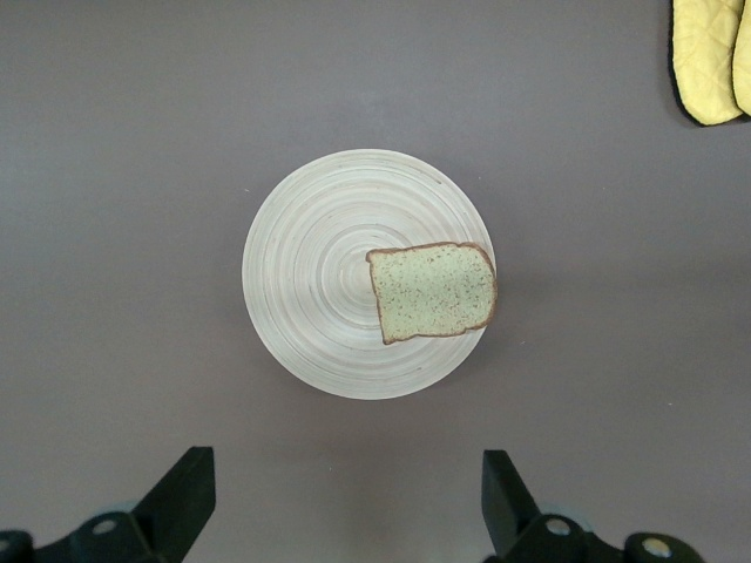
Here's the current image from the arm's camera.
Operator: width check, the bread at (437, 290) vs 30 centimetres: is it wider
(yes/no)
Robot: no
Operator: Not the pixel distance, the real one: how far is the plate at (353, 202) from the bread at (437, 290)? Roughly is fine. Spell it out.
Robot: fourteen centimetres
